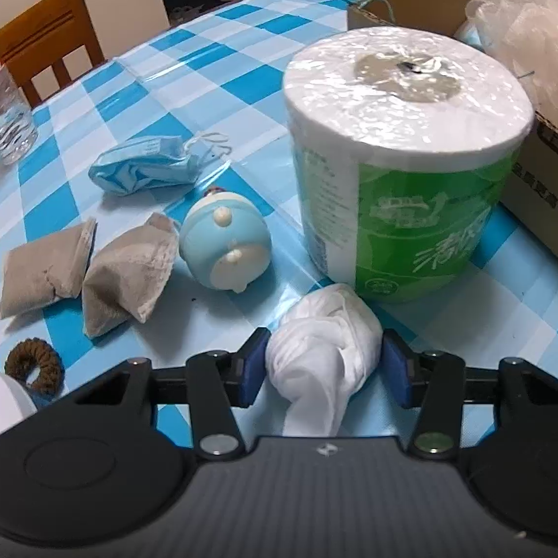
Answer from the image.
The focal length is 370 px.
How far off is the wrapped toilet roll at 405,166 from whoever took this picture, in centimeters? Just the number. 10.4
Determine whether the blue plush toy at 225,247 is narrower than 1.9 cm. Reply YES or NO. NO
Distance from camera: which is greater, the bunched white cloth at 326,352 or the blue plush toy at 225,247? blue plush toy
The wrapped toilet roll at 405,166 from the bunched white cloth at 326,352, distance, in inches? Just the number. 2.5
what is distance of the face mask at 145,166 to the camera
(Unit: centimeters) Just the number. 21.2
